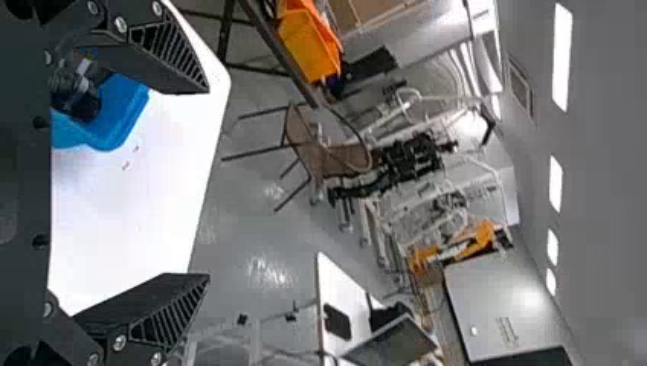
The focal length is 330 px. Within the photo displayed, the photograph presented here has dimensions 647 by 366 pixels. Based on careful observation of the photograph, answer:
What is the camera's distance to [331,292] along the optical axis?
1066 mm

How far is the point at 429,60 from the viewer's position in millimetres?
4876

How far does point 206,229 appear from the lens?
1735mm

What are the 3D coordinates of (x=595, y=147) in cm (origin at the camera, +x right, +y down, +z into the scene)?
(288.2, -37.2, 353.0)

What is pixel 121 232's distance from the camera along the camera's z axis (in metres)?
0.41

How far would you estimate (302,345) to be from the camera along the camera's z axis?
211.7 cm

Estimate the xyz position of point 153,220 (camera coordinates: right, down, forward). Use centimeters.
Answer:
(-24.6, 5.5, 46.4)

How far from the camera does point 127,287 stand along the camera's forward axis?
0.39m

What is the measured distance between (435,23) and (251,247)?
14.847ft

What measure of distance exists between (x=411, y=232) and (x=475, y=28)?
124.31 inches

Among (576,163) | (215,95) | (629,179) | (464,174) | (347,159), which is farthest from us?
(464,174)

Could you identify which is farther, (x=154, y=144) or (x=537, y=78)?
(x=537, y=78)

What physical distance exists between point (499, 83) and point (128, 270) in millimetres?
5806

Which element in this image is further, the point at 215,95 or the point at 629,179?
the point at 629,179

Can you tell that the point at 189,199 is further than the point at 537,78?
No

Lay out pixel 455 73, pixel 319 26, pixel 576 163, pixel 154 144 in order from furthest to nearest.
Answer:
pixel 455 73 > pixel 576 163 > pixel 319 26 > pixel 154 144

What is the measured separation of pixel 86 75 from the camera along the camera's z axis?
43.4 centimetres

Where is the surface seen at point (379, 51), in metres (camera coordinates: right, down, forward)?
(0.810, -2.076, 5.242)

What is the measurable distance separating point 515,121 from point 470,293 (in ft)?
14.68

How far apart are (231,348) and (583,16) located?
3.79 metres

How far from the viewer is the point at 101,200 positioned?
0.40m

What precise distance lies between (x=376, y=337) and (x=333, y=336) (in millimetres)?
124

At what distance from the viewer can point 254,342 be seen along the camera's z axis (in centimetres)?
111.2
